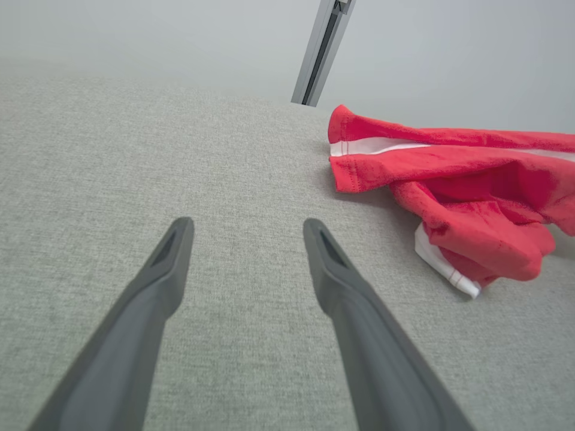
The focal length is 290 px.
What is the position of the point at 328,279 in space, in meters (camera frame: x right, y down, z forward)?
(0.011, 0.017, 0.080)

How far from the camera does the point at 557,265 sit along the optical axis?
27.0 cm

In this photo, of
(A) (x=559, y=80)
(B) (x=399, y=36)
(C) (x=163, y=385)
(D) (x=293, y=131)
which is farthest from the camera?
(A) (x=559, y=80)

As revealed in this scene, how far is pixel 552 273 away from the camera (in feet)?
0.851

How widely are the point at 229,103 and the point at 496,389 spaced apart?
0.345 metres

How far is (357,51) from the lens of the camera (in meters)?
0.688

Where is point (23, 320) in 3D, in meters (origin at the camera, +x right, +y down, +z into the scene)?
(-0.121, 0.049, 0.121)

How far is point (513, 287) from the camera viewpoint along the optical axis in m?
0.232

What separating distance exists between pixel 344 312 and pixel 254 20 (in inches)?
27.29

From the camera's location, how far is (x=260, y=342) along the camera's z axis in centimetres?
14.9

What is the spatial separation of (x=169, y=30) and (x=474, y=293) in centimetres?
69.3

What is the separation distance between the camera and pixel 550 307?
22.9 cm

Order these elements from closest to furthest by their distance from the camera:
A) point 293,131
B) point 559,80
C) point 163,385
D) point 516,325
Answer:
point 163,385
point 516,325
point 293,131
point 559,80

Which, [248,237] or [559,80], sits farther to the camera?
[559,80]

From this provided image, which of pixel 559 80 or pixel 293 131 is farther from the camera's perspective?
pixel 559 80

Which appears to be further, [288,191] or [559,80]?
[559,80]

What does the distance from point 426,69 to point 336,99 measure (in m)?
0.226

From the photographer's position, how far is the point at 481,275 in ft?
0.662

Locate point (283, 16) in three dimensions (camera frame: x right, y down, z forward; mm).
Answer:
(-8, -425, 609)

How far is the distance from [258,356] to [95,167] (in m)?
0.172

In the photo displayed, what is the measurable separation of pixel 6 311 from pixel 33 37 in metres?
0.723

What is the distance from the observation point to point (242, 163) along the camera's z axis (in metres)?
0.250

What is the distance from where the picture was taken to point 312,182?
25.7cm
